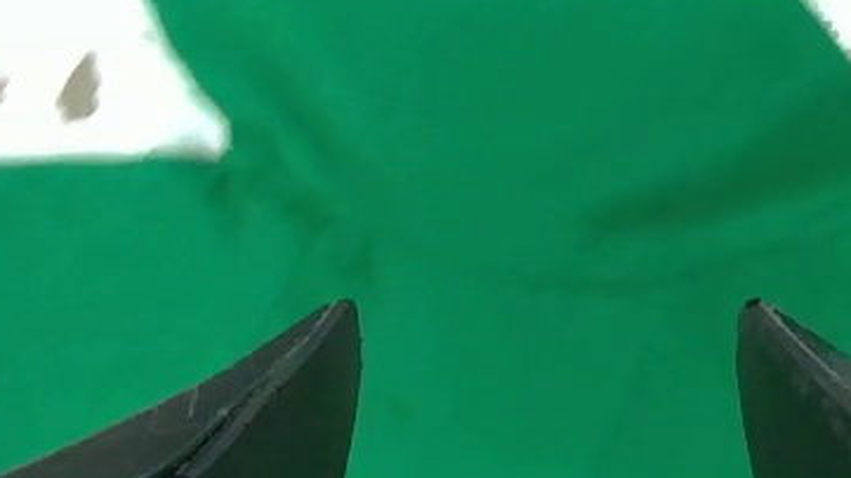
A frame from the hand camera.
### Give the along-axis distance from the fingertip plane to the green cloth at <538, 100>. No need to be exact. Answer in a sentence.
Along the gripper's pointing direction, the green cloth at <538, 100> lies ahead of the fingertips by 4 inches.

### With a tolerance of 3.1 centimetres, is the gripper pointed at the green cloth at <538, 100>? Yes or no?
no

